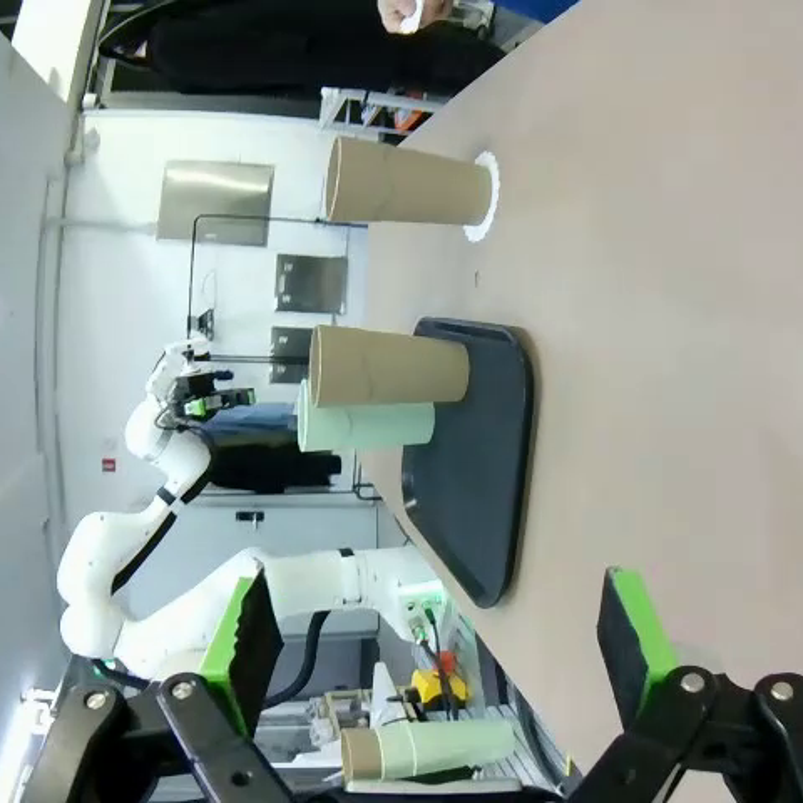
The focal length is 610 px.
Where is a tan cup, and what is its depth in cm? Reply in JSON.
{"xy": [360, 367], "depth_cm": 58.1}
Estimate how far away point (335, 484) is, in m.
4.569
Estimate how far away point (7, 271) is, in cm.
277.2
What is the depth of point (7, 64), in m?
2.112
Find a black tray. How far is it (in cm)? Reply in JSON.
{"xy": [464, 480], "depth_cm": 62.4}
